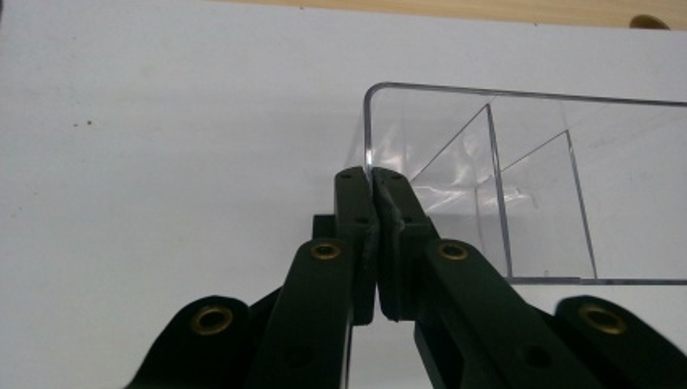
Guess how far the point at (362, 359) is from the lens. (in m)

0.206 meters

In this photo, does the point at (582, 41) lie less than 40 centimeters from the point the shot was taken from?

Yep

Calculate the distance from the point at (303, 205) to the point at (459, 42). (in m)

0.180 meters

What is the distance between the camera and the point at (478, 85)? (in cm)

26.9 centimeters

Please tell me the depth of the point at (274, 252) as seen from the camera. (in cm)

21.4 centimeters

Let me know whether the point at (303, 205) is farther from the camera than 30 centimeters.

Nope

